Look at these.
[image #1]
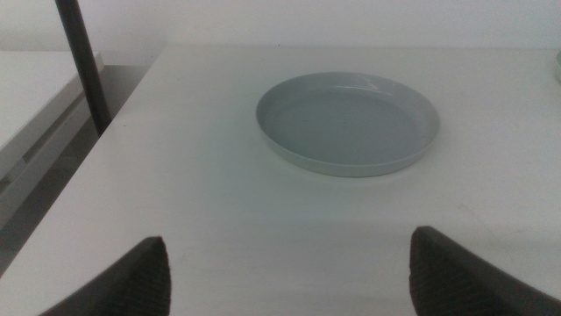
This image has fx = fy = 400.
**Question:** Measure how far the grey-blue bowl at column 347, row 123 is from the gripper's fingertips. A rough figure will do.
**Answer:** 32 cm.

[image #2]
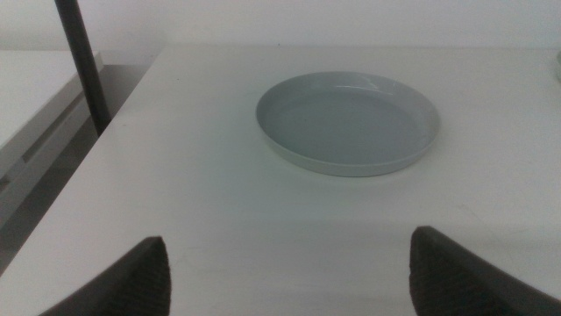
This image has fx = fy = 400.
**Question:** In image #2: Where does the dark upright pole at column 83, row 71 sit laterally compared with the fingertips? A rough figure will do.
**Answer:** 20 cm left.

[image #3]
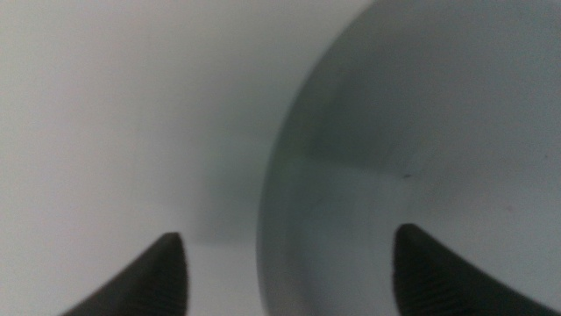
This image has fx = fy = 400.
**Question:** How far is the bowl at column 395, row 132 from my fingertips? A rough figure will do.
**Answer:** 6 cm.

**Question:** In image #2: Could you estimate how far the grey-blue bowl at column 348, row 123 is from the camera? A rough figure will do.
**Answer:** 42 cm.

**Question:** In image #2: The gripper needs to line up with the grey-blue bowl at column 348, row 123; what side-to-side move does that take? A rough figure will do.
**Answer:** 7 cm right.

